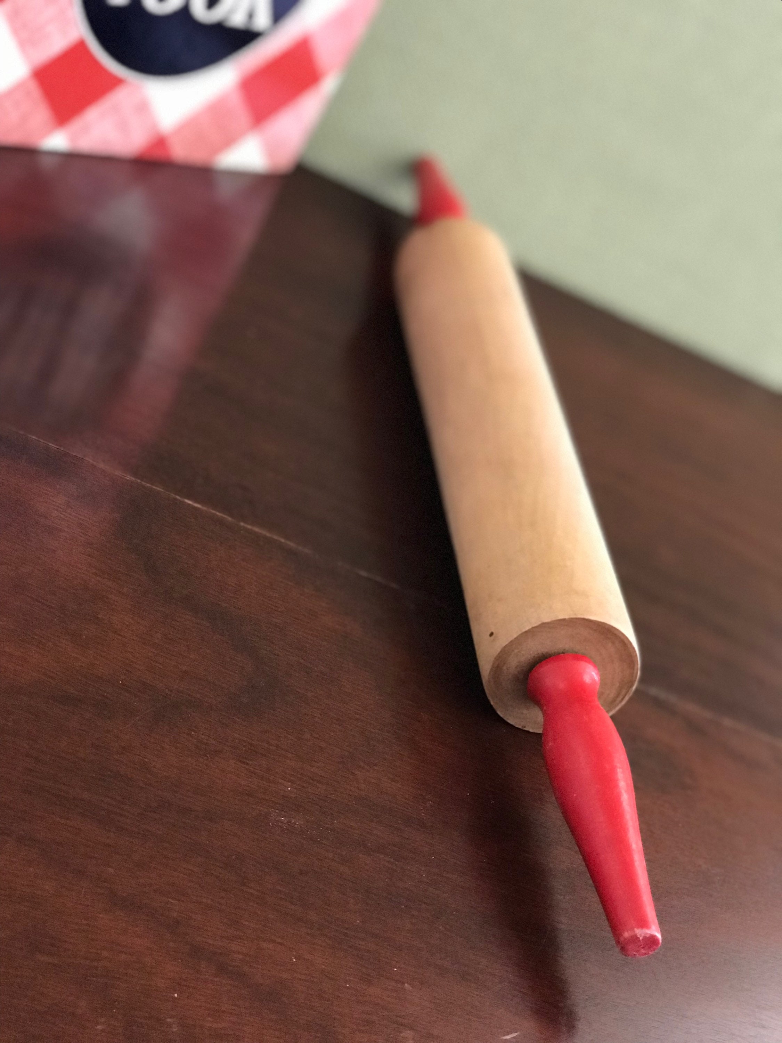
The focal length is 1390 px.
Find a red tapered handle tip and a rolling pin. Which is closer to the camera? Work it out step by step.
Red tapered handle tip: at (595, 796), depth ≈ 43.2 cm
Rolling pin: at (526, 534), depth ≈ 48.3 cm
Depths: 43.2 < 48.3
Closer to the camera: red tapered handle tip
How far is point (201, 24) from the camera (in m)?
0.599
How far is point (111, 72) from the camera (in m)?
0.590
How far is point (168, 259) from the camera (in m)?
0.598
